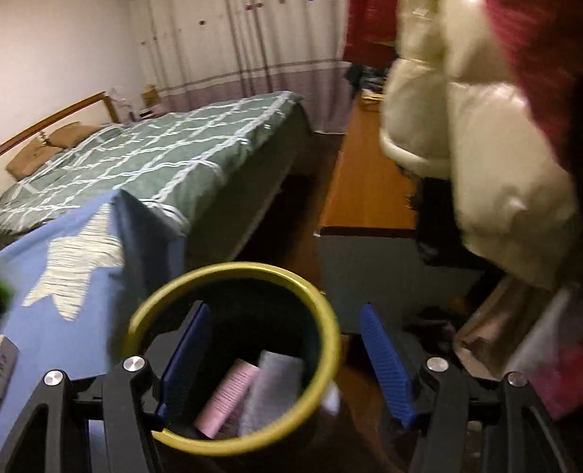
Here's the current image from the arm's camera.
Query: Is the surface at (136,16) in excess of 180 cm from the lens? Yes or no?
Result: Yes
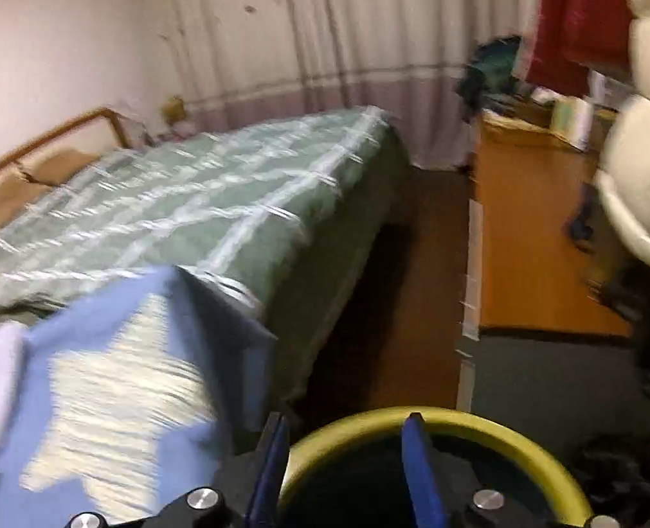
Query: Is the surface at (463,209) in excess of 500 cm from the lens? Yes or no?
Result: No
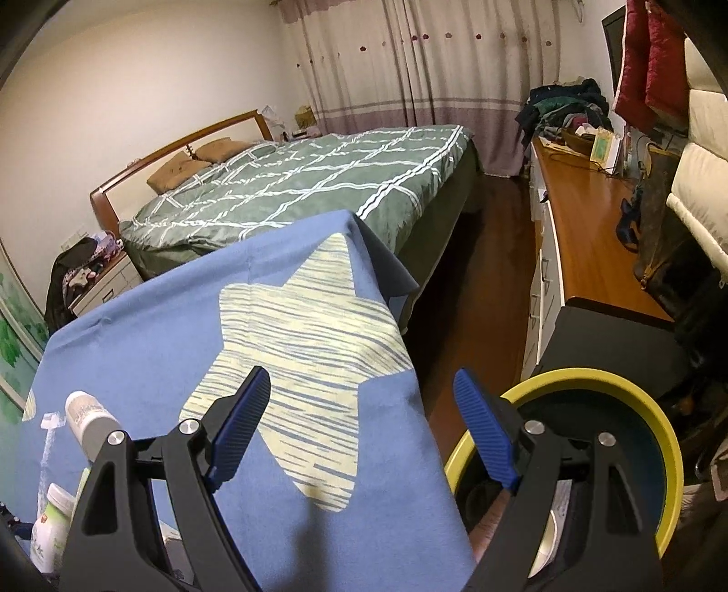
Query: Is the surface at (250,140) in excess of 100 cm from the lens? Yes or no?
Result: Yes
